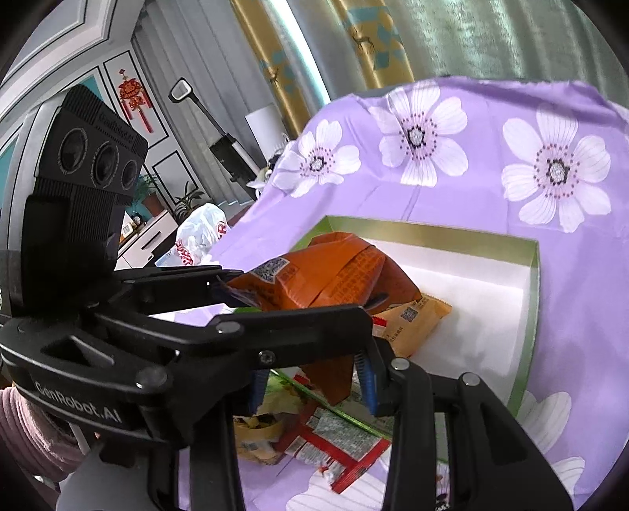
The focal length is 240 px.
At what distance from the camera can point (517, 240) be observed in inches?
6.59

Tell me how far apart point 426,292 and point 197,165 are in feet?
7.95

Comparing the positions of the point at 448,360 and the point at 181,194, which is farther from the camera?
the point at 181,194

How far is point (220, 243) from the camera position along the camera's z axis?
54.2 cm

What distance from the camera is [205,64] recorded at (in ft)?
3.55

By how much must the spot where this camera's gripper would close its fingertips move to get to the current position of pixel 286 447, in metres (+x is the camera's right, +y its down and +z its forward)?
(-0.027, 0.134, 0.036)

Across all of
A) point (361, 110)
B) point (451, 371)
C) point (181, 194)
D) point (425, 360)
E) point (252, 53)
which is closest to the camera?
point (451, 371)

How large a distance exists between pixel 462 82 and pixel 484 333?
42.6cm

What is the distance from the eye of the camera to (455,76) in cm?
29.9

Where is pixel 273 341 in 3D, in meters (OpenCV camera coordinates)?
(-0.011, 0.022, 0.059)

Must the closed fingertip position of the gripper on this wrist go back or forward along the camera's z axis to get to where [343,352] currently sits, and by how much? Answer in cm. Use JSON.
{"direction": "back", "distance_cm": 5.5}

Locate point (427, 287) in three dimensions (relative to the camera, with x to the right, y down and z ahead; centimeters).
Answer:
(12.8, 3.6, 25.6)

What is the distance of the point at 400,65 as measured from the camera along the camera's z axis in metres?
0.65

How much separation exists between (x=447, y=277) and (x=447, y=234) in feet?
0.20

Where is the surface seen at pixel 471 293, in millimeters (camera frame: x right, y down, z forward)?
(171, 40, 223)

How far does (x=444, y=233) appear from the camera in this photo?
0.738ft

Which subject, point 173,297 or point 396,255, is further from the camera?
point 396,255

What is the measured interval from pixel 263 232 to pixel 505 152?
507 mm

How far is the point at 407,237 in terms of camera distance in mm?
262

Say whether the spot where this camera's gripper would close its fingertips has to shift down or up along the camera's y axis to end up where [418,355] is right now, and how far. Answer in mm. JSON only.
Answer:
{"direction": "down", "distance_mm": 58}

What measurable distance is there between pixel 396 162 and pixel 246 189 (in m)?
1.12

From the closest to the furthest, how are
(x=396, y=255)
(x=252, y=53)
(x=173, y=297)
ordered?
(x=173, y=297), (x=396, y=255), (x=252, y=53)

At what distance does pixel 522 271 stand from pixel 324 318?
236mm

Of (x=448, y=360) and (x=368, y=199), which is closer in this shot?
(x=448, y=360)

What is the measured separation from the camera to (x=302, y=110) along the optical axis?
1.04 m

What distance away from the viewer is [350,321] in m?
0.07

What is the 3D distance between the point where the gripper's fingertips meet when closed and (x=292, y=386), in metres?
0.12
